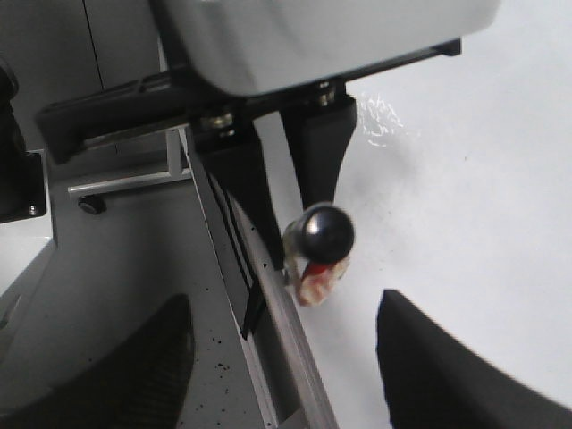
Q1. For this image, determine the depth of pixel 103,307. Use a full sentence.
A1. Pixel 103,307 is at a depth of 114 cm.

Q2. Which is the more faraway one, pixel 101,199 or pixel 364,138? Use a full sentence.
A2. Of pixel 101,199 and pixel 364,138, the one farther from the camera is pixel 101,199.

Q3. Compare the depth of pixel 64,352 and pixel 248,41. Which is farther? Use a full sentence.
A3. Of the two, pixel 64,352 and pixel 248,41, the farther is pixel 64,352.

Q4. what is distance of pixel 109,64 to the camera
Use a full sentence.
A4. The camera sees pixel 109,64 at a depth of 98 cm.

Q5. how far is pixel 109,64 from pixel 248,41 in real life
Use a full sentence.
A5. Pixel 248,41 and pixel 109,64 sit about 103 cm from each other.

